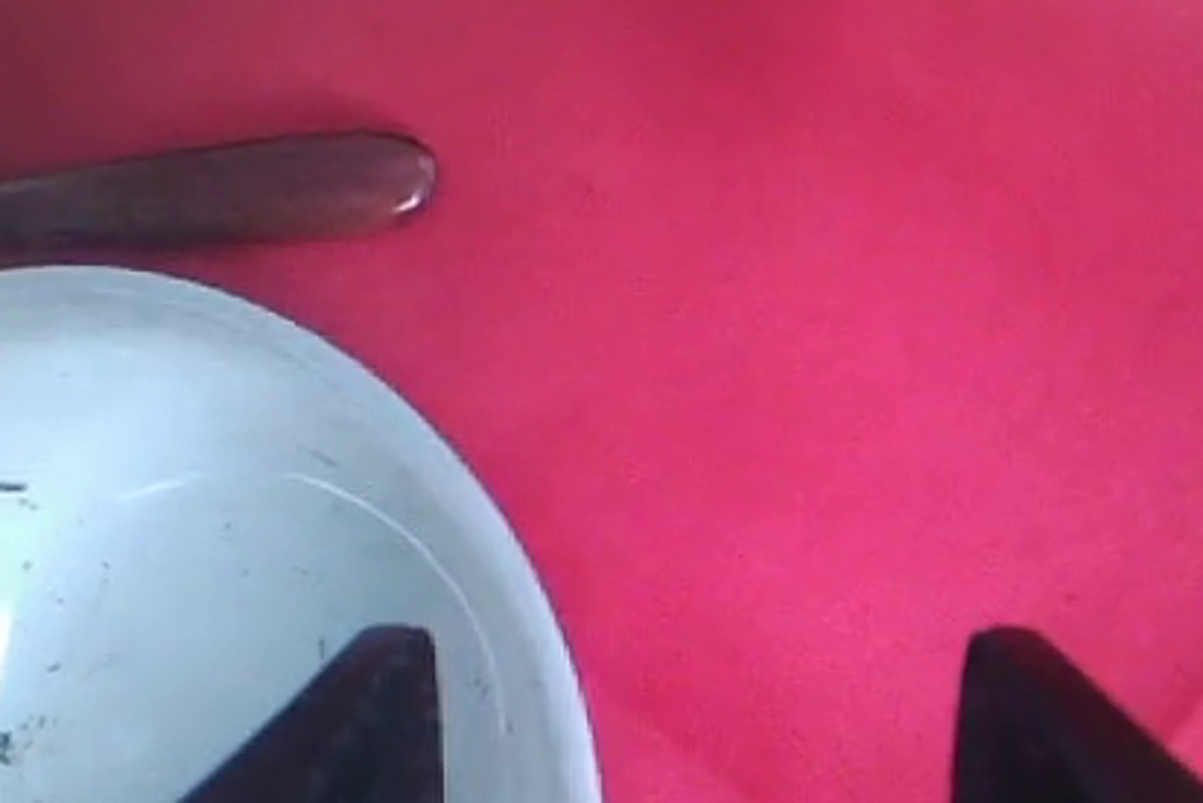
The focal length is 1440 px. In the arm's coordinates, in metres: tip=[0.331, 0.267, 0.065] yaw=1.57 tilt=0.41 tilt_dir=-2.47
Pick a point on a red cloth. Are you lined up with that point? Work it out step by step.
Red cloth: at (979, 214)
Going straight down, the gripper lands at: (842, 560)
Offset right in the image ≈ 0.017 m
Offset up in the image ≈ 0.047 m
Image right, in the arm's axes = (cos(yaw), sin(yaw)) = (cos(1.57), sin(1.57)) = (0.001, 1.000)
Image up, in the arm's axes = (-sin(yaw), cos(yaw)) = (-1.000, 0.001)
Move = offset right × image right + offset up × image up = 0.017 × (0.001, 1.000) + 0.047 × (-1.000, 0.001) = (-0.047, 0.017) m
Goal = tip + move = (0.331, 0.267) + (-0.047, 0.017) = (0.284, 0.284) m
Length of the move = √((-0.047)² + 0.017²) = 0.050 m
Lined up (within 0.02 m)? 0.050 ≥ 0.02, so no
